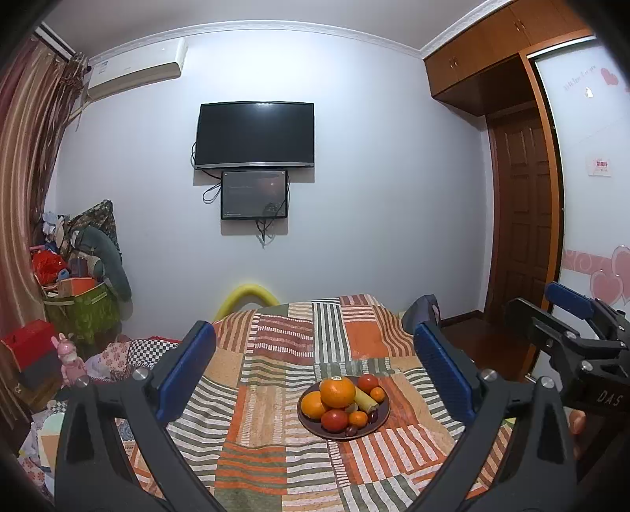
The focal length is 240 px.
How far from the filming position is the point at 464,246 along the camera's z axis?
6.019ft

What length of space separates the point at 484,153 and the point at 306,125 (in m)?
1.735

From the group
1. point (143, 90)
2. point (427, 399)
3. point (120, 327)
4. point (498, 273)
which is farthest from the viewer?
point (498, 273)

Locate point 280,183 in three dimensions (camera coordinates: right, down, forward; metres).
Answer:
(-0.203, -0.407, 1.348)

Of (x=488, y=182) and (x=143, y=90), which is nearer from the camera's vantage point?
(x=143, y=90)

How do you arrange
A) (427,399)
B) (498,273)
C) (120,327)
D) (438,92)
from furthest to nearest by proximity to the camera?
(498,273)
(438,92)
(120,327)
(427,399)

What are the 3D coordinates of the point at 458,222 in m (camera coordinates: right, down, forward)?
(1.201, -0.270, 1.777)

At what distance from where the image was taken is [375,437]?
33.8 centimetres

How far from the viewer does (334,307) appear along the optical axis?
0.868 metres

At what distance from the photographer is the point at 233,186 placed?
1.289 metres

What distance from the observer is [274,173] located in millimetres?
1330

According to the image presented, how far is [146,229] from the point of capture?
126.3 centimetres

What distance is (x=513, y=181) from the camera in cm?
150.8

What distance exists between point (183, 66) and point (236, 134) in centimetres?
77.6

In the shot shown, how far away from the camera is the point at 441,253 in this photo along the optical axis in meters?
1.777

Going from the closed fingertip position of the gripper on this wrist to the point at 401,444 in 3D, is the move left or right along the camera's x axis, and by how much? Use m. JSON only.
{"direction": "right", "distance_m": 0.150}

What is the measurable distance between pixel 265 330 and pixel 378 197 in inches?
47.96

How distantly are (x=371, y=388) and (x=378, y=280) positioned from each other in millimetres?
1263

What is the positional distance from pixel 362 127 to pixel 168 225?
1422 mm

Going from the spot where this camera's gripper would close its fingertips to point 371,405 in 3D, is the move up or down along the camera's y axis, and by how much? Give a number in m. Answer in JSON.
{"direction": "down", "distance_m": 0.261}

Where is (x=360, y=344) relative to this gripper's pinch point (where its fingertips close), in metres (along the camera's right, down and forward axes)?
(0.133, 0.237, 0.557)

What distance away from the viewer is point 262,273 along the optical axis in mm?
1483

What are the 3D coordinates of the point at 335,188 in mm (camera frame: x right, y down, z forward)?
(123, -420, 1503)

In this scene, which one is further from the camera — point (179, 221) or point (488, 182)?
point (488, 182)

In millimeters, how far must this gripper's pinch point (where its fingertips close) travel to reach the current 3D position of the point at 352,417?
375

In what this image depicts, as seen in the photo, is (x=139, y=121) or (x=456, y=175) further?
(x=456, y=175)

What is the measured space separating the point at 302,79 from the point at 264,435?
1.818 m
